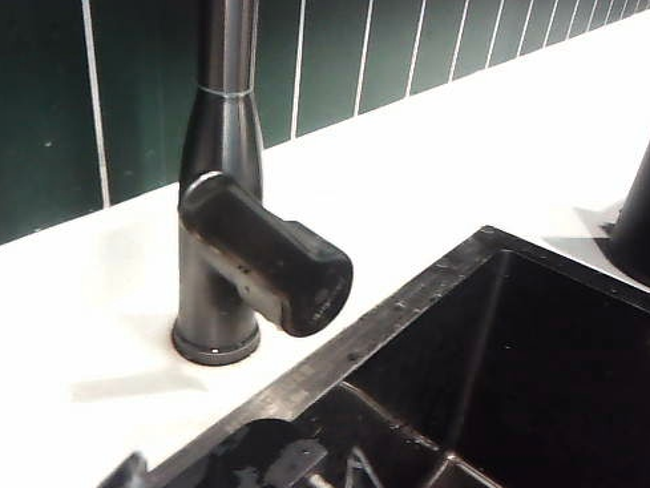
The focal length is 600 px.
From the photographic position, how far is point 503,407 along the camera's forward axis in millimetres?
480

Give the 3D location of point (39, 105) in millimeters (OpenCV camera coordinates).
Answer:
(-131, -64, 274)

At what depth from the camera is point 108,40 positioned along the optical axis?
0.29 m

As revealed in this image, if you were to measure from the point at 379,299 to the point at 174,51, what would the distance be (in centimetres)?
19.1

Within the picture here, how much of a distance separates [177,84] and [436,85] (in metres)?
0.31

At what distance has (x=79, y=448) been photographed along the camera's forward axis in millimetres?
266

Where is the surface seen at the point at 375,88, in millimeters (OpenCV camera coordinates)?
(41, -127, 493)

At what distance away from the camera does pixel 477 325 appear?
0.45 m

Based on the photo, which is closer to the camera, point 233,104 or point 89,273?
point 233,104

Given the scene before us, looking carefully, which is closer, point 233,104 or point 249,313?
point 233,104

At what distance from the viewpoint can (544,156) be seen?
0.61 meters

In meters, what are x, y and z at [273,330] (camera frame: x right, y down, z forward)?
(-0.030, 0.049, 0.344)

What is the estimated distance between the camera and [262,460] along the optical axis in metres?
0.26

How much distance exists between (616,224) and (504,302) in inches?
4.08

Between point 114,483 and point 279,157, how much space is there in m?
0.36

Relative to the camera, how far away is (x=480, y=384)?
48.4cm

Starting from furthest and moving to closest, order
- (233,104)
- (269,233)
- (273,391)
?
(273,391), (233,104), (269,233)

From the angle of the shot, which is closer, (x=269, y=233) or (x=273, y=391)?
(x=269, y=233)

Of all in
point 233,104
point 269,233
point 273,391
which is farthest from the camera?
point 273,391

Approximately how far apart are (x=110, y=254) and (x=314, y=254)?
140 millimetres

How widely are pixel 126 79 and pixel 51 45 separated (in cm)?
4.3

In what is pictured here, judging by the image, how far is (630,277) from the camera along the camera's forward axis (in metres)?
0.44

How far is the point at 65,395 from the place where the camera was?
289mm
